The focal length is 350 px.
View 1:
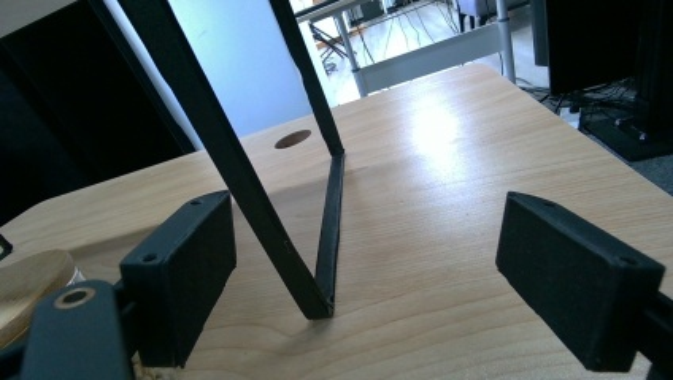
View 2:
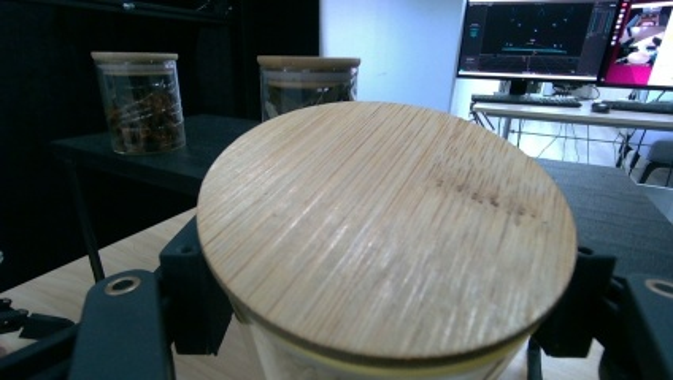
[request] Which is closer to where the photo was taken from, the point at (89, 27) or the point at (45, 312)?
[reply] The closer one is the point at (45, 312).
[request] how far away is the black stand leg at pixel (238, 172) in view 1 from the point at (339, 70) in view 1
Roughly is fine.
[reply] I'd say 3812 mm.
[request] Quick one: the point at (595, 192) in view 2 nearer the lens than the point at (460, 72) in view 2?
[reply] Yes
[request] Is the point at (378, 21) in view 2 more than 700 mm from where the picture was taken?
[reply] Yes
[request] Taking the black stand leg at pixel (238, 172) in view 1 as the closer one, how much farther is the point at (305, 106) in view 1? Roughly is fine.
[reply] Around 1653 mm, I think.
